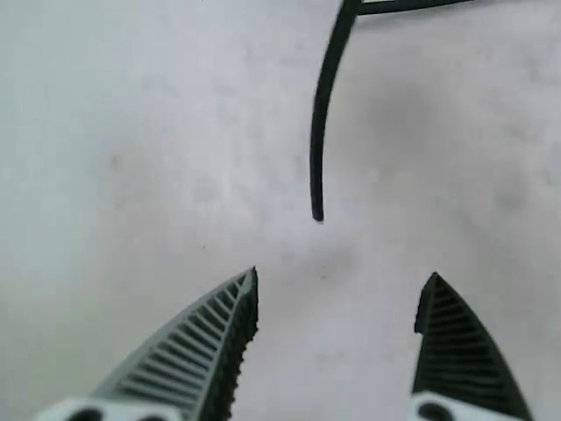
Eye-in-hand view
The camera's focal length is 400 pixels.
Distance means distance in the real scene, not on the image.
- d(point (x=271, y=257), point (x=293, y=246)): 1.0 cm
- point (x=316, y=41) depth from viewpoint: 16.2 cm
- distance camera to point (x=390, y=190): 15.2 cm
- point (x=31, y=322) observed depth: 18.2 cm
- line length point (x=287, y=104) to point (x=420, y=196): 6.3 cm
- point (x=31, y=322) ↔ point (x=316, y=41) distance: 17.5 cm
- point (x=287, y=104) distance to camera: 16.3 cm
